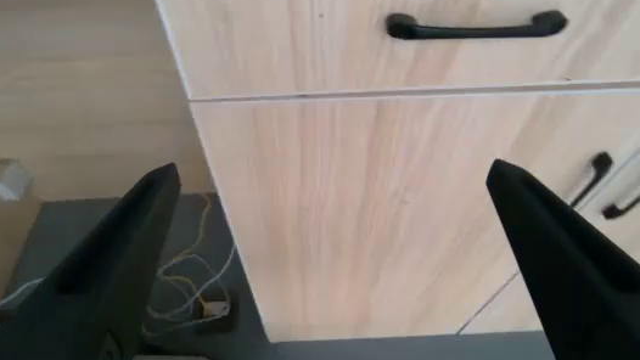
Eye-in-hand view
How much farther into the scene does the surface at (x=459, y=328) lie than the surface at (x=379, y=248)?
15.2 inches
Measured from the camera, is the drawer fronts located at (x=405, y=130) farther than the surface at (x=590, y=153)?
no
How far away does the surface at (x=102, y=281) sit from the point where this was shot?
2.9 inches
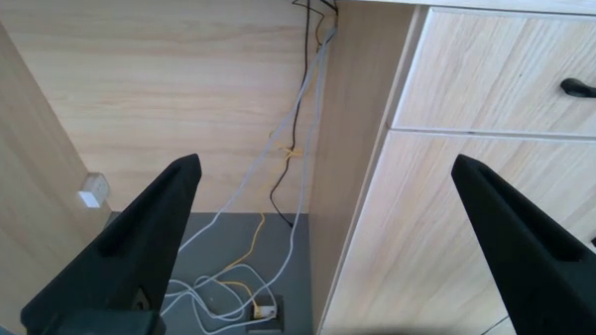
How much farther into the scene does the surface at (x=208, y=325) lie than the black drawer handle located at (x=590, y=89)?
26.3 inches
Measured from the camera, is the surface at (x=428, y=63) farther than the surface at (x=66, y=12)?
no
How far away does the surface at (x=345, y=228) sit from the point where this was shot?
21.6 inches
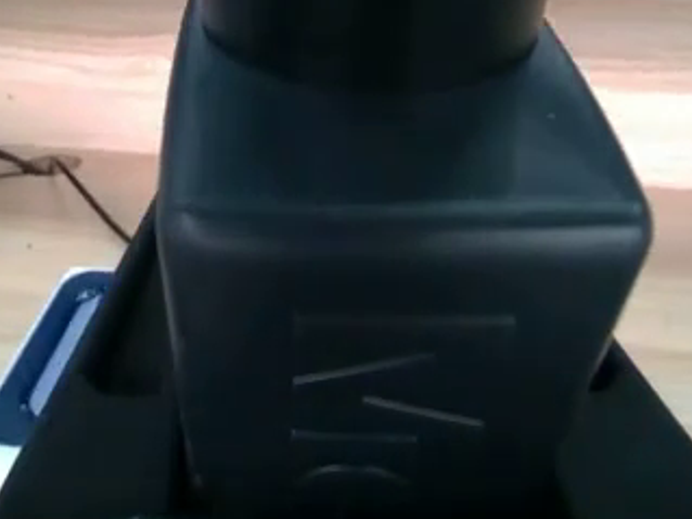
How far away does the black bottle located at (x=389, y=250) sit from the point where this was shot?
2.1 inches
